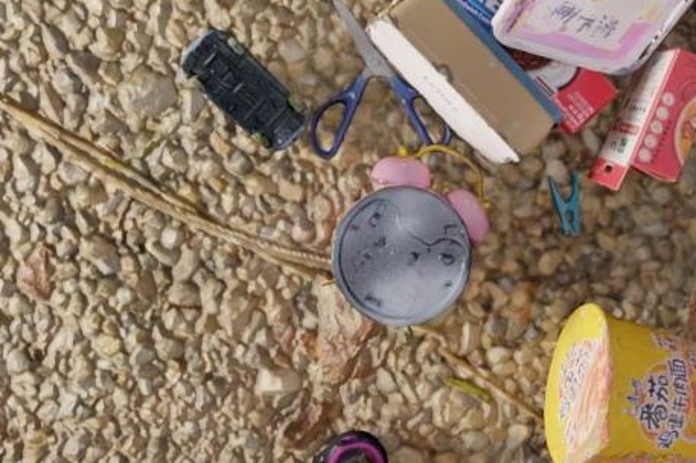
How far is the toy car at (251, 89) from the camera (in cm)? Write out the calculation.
Opposite edges: (193, 41), (296, 140)
Actual span ≈ 12.0 cm
Apparent span = √((296 - 193)² + (140 - 41)²) = 143 px
Focal length ≈ 1400 px
Distance = focal length × actual span / apparent span = 1400 × 12.0 / 143 = 117.5 cm
